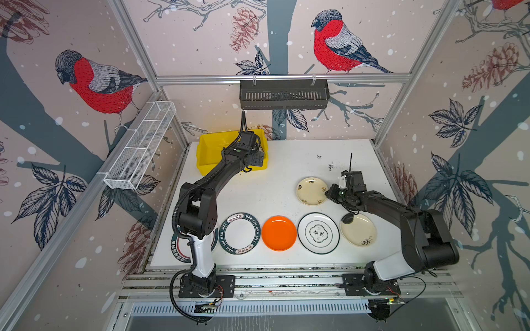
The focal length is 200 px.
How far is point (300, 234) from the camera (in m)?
0.86
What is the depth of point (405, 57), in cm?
91.2
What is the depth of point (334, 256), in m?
0.82
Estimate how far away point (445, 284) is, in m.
0.76
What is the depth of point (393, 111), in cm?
110.4
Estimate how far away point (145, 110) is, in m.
0.89
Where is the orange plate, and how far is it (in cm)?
(279, 233), 87.3 cm
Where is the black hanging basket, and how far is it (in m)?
(253, 96), 0.968 m
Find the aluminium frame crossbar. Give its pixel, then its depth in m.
(163, 80), 0.959 m
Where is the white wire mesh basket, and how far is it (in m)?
(144, 136), 0.838 m
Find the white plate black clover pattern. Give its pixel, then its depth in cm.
(318, 233), 87.3 cm
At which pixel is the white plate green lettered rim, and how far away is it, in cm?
(239, 233), 87.7 cm
